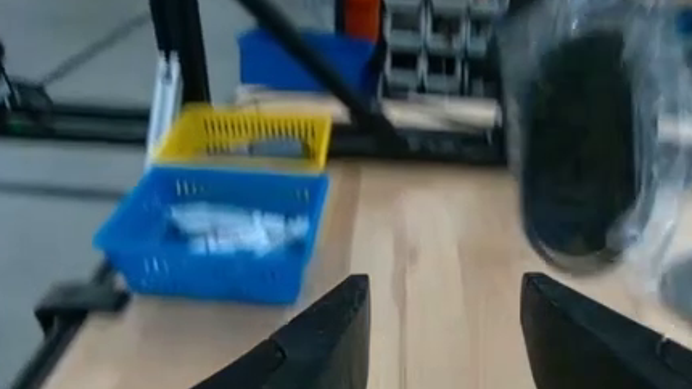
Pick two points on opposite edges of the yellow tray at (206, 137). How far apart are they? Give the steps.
Real size ~ 15.2 cm
Edges: (167, 134), (326, 143)
Size in the image = sqrt((326 - 167)**2 + (143 - 134)**2) = 159 px
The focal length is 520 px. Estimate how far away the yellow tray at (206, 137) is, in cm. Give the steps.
Depth = focal length * real size / size in the image = 520 * 15.2 / 159 = 49.7 cm
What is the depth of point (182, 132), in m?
0.510
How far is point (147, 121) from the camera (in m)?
0.598
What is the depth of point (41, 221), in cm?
181.5
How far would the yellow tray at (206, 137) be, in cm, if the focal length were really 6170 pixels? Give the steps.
Depth = focal length * real size / size in the image = 6170 * 15.2 / 159 = 589.8 cm
